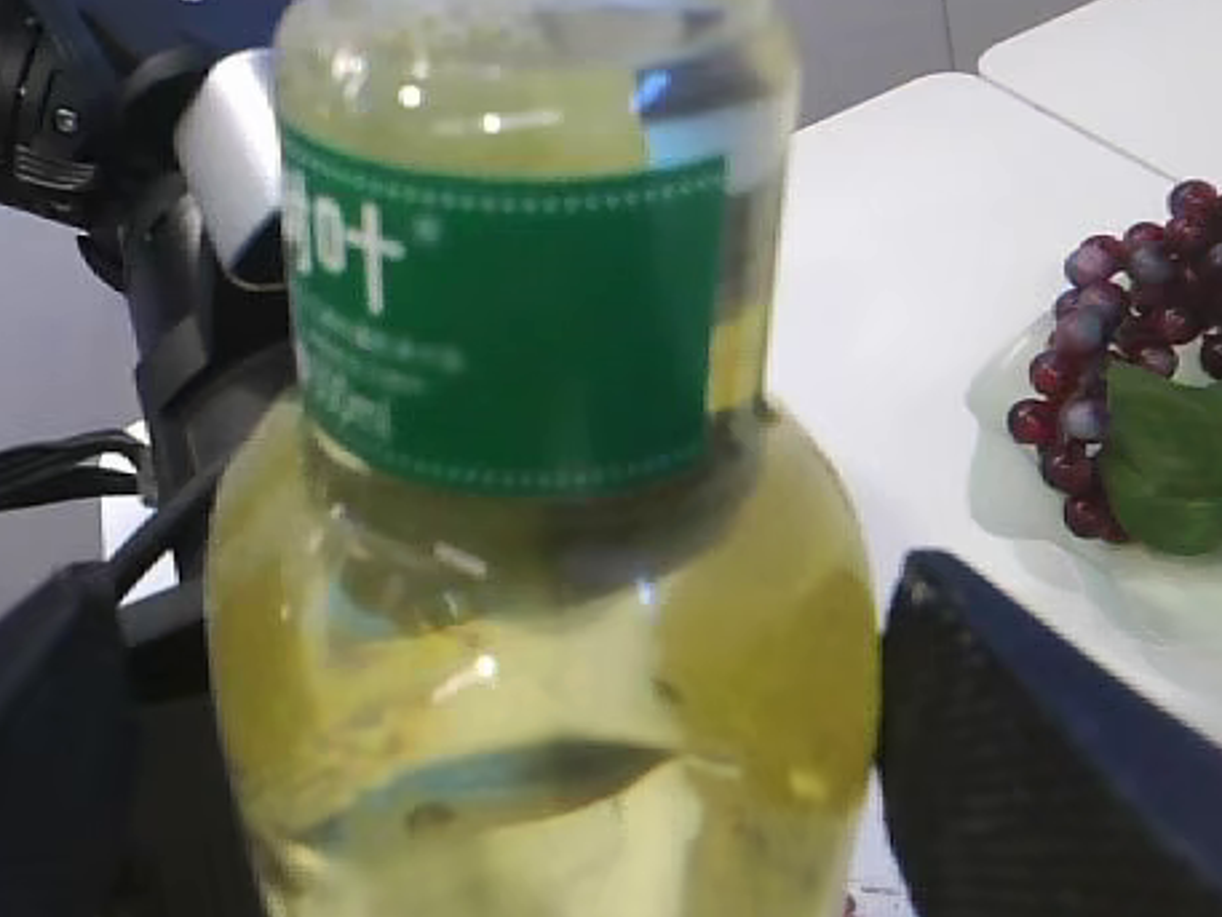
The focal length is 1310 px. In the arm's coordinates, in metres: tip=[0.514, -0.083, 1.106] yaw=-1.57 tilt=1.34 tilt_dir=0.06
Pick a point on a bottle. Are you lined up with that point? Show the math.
Bottle: pixel (544, 608)
Where the gripper would land if lowered vertically: (493, 593)
Offset right in the image ≈ 0.006 m
Offset up in the image ≈ -0.013 m
Image right, in the arm's axes = (cos(yaw), sin(yaw)) = (cos(-1.57), sin(-1.57)) = (0.001, -1.000)
Image up, in the arm's axes = (-sin(yaw), cos(yaw)) = (1.000, 0.001)
Move = offset right × image right + offset up × image up = 0.006 × (0.001, -1.000) + (-0.013) × (1.000, 0.001) = (-0.013, -0.006) m
Target = tip + move = (0.514, -0.083) + (-0.013, -0.006) = (0.501, -0.089) m
Distance to move = √((-0.013)² + (-0.006)²) = 0.014 m
Lined up (within 0.02 m)? 0.014 < 0.02, so yes
